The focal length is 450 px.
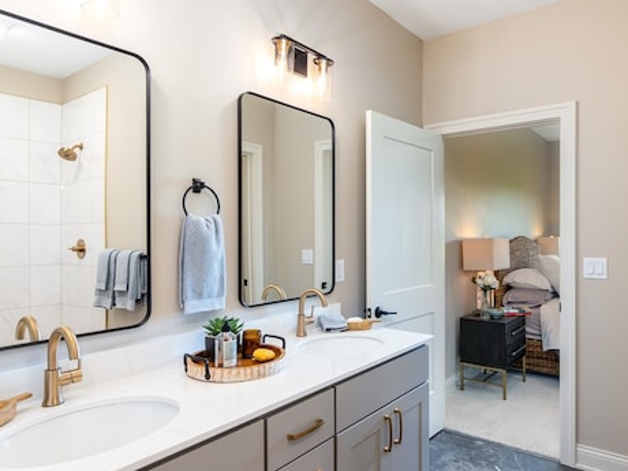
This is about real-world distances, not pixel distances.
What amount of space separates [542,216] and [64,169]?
6.06m

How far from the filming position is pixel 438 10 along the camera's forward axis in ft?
8.75

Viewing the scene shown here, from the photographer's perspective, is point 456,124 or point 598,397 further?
point 456,124

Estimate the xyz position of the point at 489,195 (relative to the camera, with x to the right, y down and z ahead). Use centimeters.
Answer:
(177, -40, 437)

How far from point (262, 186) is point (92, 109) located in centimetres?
73

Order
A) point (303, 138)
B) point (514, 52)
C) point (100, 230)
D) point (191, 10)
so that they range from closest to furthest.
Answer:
1. point (100, 230)
2. point (191, 10)
3. point (303, 138)
4. point (514, 52)

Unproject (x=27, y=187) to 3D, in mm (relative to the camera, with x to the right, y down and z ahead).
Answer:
(-798, -136, 1362)

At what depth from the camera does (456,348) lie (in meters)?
3.77

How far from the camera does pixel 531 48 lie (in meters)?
2.63

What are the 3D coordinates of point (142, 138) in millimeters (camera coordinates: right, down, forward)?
(-577, -332, 1605)

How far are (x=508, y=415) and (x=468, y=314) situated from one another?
0.96 metres

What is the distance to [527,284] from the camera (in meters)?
4.21

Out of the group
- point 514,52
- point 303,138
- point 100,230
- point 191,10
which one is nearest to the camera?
point 100,230

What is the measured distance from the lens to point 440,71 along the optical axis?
9.96ft

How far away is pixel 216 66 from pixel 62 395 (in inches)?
50.3

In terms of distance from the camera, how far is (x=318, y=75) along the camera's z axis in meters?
2.24

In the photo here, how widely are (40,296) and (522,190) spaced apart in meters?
5.16

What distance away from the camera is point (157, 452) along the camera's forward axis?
101 cm

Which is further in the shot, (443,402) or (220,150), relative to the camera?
(443,402)

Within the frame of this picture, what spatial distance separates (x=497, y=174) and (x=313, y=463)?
13.0ft

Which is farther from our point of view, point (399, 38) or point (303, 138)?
point (399, 38)

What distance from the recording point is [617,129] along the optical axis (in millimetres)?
2323

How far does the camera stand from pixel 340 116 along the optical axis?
96.2 inches
